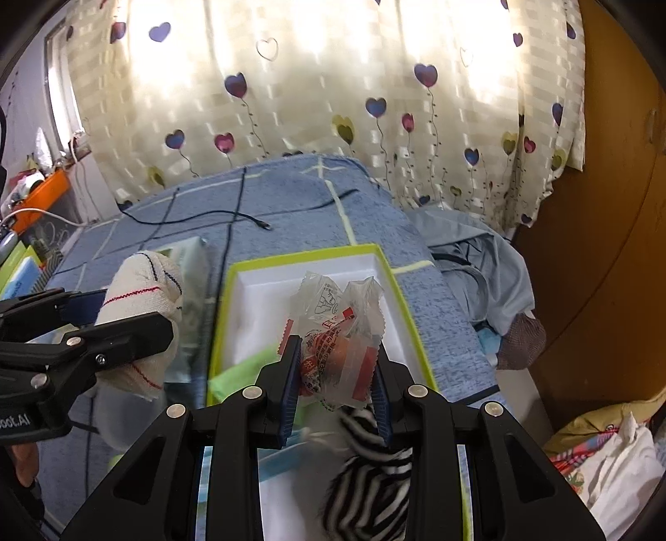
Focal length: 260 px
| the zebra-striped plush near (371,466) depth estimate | 12.5 cm |
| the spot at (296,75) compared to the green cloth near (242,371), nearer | the green cloth near (242,371) |
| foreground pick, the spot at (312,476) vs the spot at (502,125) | the spot at (312,476) |
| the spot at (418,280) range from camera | 25.7 cm |
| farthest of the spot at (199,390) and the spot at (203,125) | the spot at (203,125) |
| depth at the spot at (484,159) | 53.8 cm |
